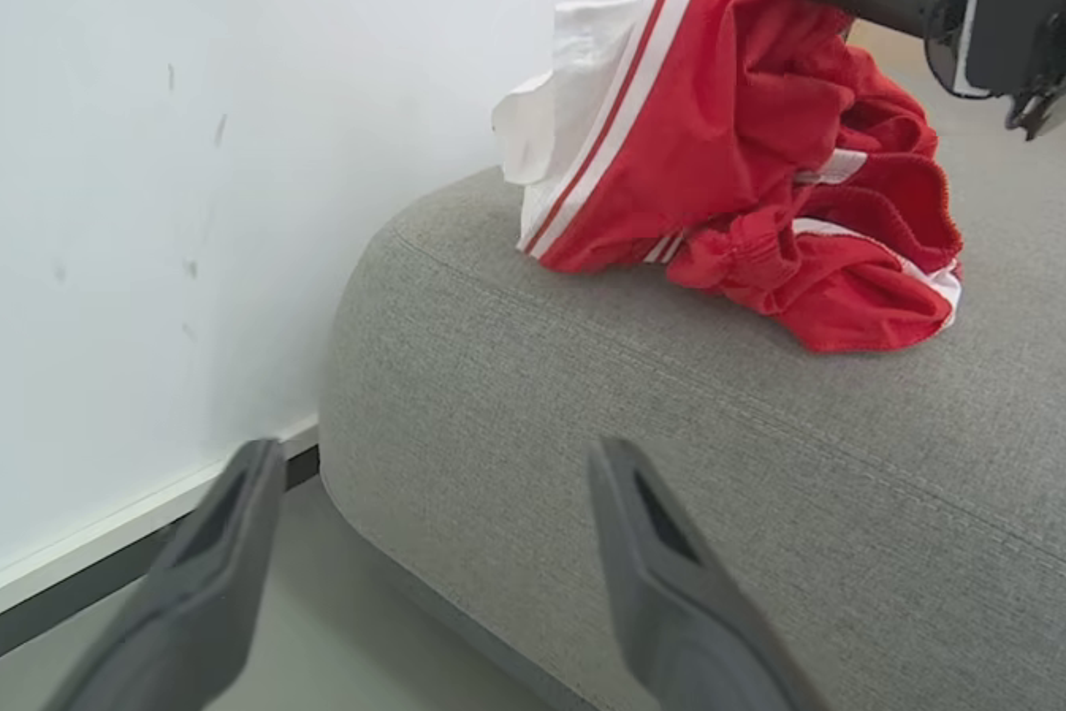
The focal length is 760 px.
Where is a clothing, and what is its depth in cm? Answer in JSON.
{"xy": [715, 138], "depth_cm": 33.5}
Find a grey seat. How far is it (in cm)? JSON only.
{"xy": [1017, 510], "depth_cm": 31.7}
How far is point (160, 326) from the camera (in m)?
0.541
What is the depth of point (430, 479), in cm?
47.8
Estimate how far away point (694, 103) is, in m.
0.335
